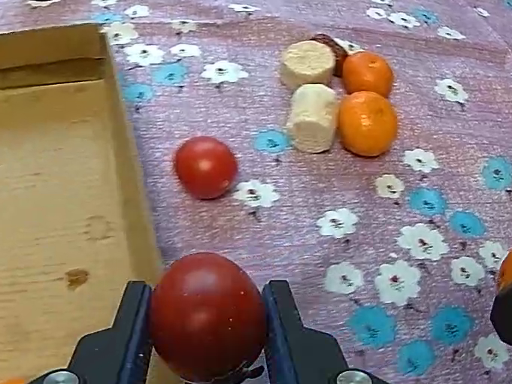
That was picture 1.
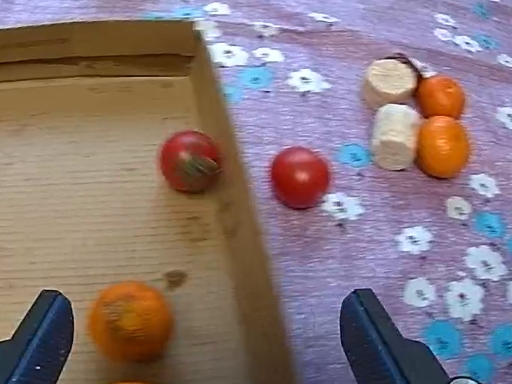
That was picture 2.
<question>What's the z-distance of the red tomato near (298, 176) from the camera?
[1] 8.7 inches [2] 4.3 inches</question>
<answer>1</answer>
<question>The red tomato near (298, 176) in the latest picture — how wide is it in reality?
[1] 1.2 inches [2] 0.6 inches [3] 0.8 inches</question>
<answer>1</answer>
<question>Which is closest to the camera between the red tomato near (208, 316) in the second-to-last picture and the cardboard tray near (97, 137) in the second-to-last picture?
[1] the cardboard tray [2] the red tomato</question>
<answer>2</answer>
